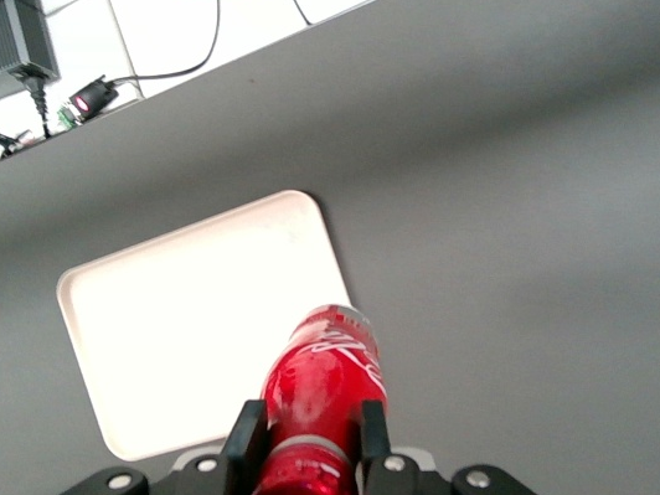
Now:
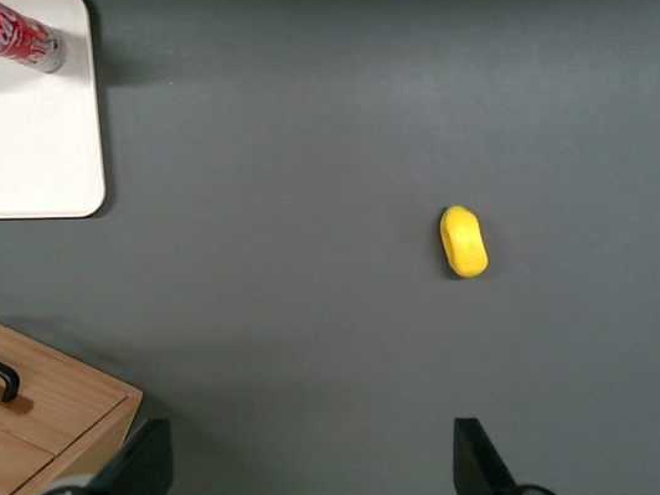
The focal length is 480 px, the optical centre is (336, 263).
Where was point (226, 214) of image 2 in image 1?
[503, 359]
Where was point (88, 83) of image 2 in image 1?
[332, 270]
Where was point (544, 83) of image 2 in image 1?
out of view
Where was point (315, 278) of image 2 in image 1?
[621, 402]
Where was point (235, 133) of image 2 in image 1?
[491, 276]
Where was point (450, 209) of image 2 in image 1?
out of view
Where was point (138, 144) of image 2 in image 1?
[394, 314]
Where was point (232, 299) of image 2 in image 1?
[534, 447]
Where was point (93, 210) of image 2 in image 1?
hidden
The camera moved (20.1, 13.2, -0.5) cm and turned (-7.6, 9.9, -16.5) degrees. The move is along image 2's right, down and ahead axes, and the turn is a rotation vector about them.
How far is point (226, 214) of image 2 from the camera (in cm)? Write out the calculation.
Same point in image 1: (503, 359)
Lens distortion: small
Without the rotation = (503, 359) rotated by (7.6, -9.9, 16.5) degrees = (390, 322)
Parallax in x = 390 - 226 = 164 px
Pixels from centre = 390 - 336 = 54 px
Depth = (focal length * move right - pixels from centre * move ahead) / parallax = (480 * 20.1 - 54 * (-0.5)) / 164 = (9648 - (-27)) / 164 = 9675 / 164 = 59.0 cm
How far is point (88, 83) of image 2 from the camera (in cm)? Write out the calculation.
Same point in image 1: (332, 270)
Lens distortion: small
Without the rotation = (332, 270) rotated by (7.6, -9.9, 16.5) degrees = (256, 193)
Parallax in x = 256 - 88 = 168 px
Pixels from centre = 256 - 336 = -80 px
Depth = (focal length * move right - pixels from centre * move ahead) / parallax = (480 * 20.1 - (-80) * (-0.5)) / 168 = (9648 - 40) / 168 = 9608 / 168 = 57.2 cm
